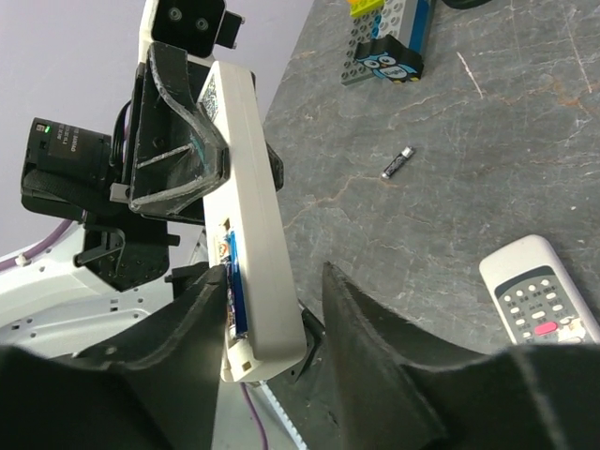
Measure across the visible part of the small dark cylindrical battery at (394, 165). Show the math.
Actual size ≈ 4.4 cm
Edge pixels: (382, 178), (412, 148)
Size in the image = √((412 - 382)² + (178 - 148)²) = 42 px
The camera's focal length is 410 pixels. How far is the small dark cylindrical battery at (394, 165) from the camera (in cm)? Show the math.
Depth = focal length · actual size / size in the image = 410 · 4.4 / 42 = 43.0 cm
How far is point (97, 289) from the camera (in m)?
0.37
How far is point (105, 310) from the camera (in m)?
0.45
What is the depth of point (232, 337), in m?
0.14
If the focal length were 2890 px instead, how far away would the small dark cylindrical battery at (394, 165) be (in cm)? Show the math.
Depth = focal length · actual size / size in the image = 2890 · 4.4 / 42 = 302.8 cm
